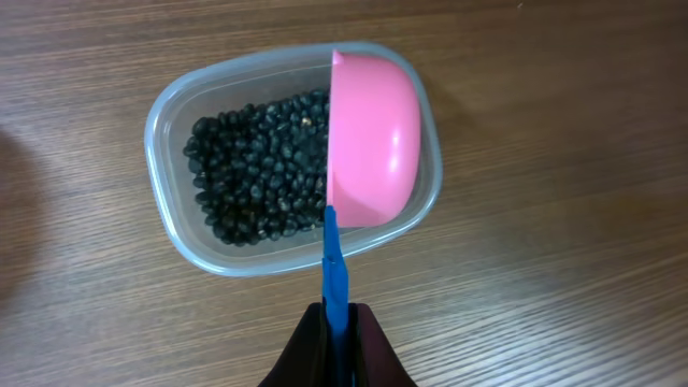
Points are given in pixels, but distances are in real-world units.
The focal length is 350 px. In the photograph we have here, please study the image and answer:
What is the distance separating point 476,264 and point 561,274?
0.276 feet

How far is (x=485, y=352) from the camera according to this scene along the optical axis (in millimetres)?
293

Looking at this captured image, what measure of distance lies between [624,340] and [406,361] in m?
0.21

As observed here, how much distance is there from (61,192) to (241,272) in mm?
153

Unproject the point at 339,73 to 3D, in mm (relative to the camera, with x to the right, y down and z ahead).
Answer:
(0, -42, 123)

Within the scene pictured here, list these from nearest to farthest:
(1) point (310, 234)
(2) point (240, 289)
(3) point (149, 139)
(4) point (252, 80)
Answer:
(3) point (149, 139) < (4) point (252, 80) < (1) point (310, 234) < (2) point (240, 289)

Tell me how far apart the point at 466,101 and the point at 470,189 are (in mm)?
74

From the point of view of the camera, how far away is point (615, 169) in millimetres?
318

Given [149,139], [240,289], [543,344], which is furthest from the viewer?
[543,344]

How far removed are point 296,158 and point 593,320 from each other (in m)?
0.30

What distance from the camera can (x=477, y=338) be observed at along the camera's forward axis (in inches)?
11.47

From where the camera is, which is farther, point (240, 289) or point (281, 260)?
point (240, 289)

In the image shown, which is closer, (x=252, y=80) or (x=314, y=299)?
(x=252, y=80)

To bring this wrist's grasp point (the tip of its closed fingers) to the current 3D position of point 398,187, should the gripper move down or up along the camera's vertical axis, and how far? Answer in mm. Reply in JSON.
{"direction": "up", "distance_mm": 37}

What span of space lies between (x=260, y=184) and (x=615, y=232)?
1.051 ft

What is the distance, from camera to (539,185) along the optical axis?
0.30 meters

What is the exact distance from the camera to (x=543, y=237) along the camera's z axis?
0.30 m

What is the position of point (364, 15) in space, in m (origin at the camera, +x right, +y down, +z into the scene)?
(0.020, -0.142, 0.278)

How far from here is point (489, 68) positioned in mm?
297

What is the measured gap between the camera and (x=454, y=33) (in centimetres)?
29.2

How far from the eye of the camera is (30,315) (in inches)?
9.19

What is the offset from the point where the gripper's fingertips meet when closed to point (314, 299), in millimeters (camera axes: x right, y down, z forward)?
(-20, 47, 173)

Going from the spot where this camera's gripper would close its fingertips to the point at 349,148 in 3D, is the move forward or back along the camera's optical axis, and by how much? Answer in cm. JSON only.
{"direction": "forward", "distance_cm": 2.2}

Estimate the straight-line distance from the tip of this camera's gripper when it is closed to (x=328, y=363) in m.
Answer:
0.02

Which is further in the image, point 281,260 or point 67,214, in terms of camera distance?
point 67,214

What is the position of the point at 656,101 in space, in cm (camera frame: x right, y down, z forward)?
(29.9, -8.6, 32.7)

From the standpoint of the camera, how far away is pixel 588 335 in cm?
31.1
